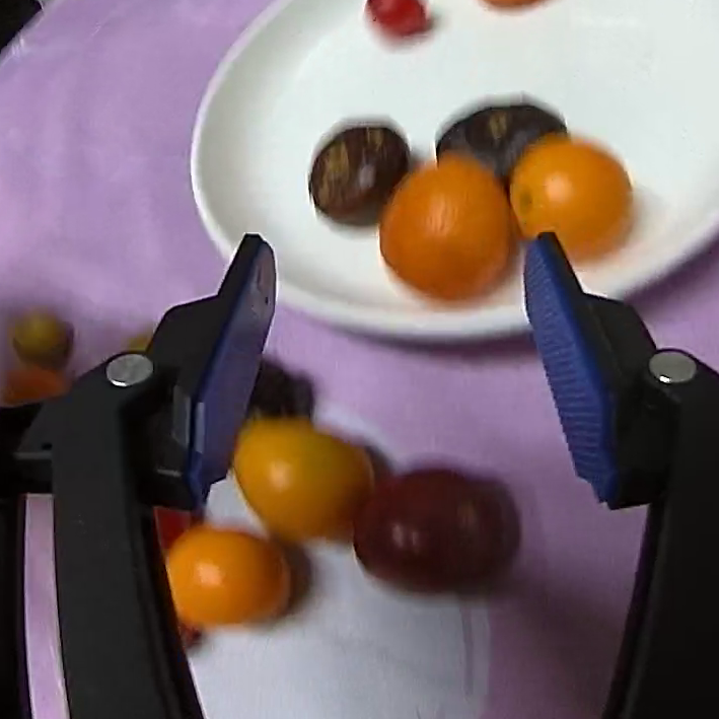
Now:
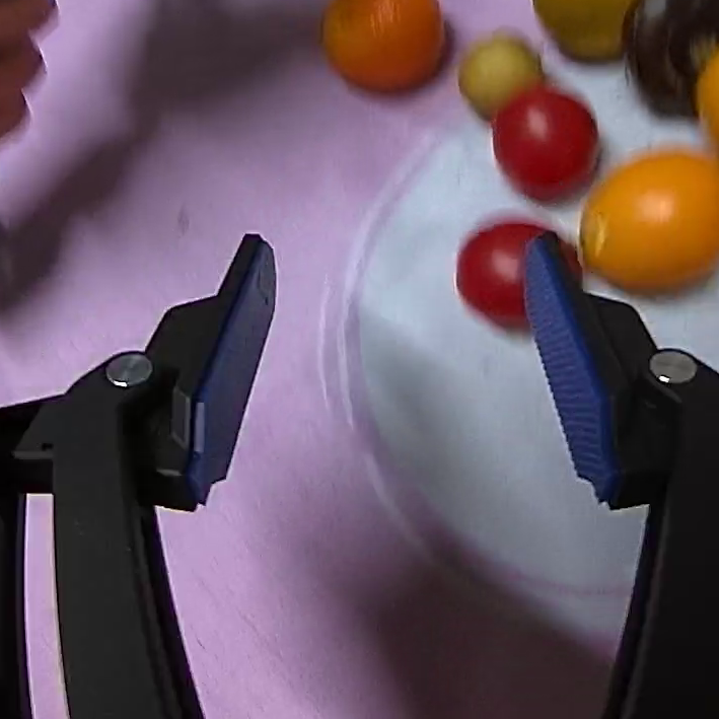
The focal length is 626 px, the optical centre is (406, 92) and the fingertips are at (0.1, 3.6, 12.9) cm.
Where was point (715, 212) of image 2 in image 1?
[250, 576]
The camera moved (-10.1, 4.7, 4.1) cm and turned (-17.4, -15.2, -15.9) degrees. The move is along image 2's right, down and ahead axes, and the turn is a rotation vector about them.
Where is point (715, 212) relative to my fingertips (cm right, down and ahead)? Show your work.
Match in image 1: (250, 576)
Lens distortion: too large to triangulate
Depth ~ 12.7 cm
Right of the camera ~ 7.0 cm
Down from the camera ~ 2.7 cm
From the fingertips = (right, down, depth) - fingertips = (7.0, 2.7, 12.7) - (0.1, 3.6, 12.9) = (6.9, -0.9, -0.2) cm
Between the fingers? no
